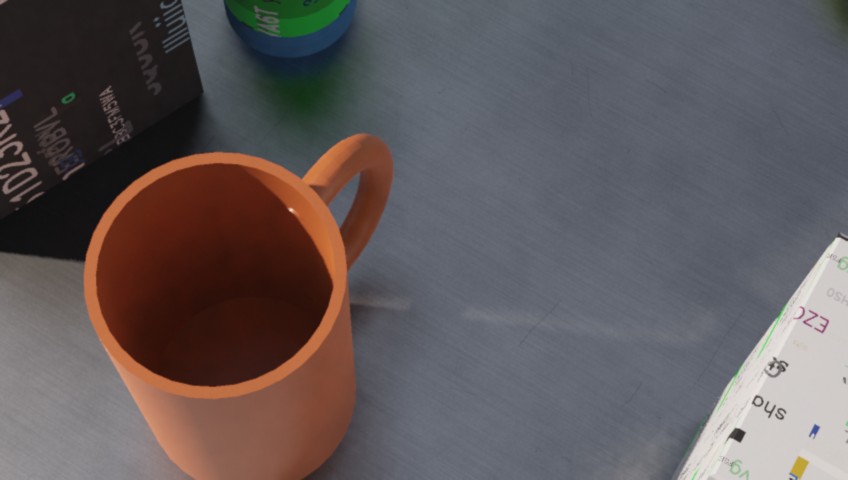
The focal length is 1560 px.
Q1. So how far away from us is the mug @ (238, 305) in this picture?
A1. approximately 19.9 in

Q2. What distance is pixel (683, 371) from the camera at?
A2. approximately 19.9 in

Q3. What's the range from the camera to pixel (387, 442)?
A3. approximately 19.5 in

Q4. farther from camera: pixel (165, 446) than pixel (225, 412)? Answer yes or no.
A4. yes

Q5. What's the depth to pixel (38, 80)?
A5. approximately 18.3 in

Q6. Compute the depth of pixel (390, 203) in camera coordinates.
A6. approximately 20.6 in

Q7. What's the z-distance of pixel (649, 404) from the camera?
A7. approximately 19.7 in

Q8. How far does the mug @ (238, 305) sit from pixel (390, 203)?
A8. approximately 2.4 in

